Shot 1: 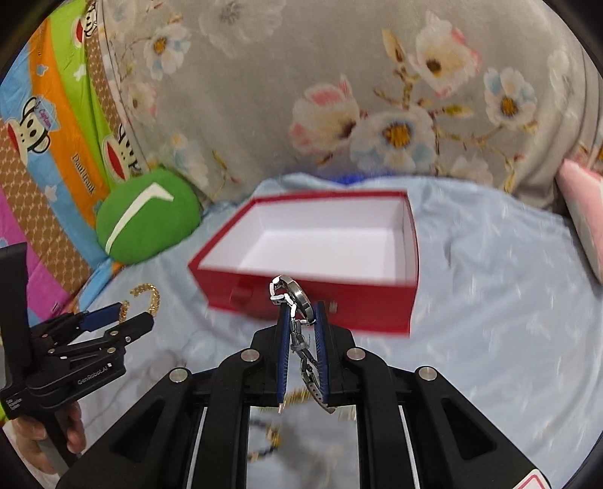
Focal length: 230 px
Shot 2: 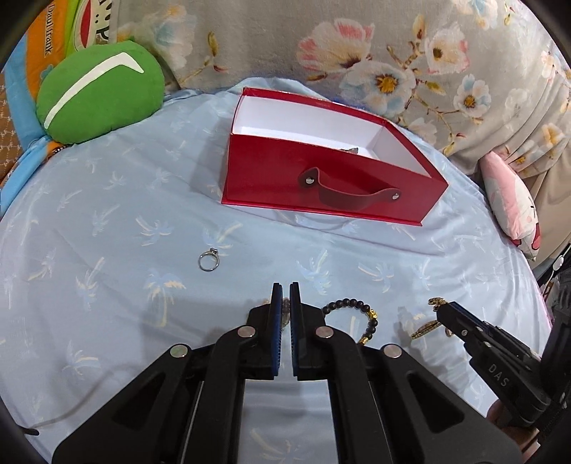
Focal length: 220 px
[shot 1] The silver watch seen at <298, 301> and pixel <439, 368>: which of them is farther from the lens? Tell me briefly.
Probably pixel <439, 368>.
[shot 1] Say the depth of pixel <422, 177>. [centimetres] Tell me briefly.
Roughly 50.0 centimeters from the viewpoint.
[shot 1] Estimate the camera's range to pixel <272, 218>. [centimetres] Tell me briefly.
That's 50.9 centimeters.
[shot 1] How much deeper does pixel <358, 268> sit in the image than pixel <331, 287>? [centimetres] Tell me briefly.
Roughly 13.5 centimeters farther from the camera.
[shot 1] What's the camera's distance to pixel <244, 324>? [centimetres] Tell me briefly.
33.6 centimeters, roughly.
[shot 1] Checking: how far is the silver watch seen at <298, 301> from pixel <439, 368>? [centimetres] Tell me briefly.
It's about 21.3 centimeters.
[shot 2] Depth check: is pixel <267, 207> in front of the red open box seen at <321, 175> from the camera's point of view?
No
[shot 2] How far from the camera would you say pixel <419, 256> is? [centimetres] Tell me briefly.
27.4 centimeters from the camera.
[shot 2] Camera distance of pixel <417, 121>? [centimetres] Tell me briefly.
Pixel <417, 121> sits about 54.9 centimeters away.
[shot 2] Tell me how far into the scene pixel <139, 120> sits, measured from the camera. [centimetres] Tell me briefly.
Roughly 38.1 centimeters.
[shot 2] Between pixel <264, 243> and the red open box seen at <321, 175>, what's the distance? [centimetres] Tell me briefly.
Looks like 9.8 centimeters.
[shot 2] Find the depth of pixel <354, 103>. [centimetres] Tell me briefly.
Maybe 53.8 centimeters.
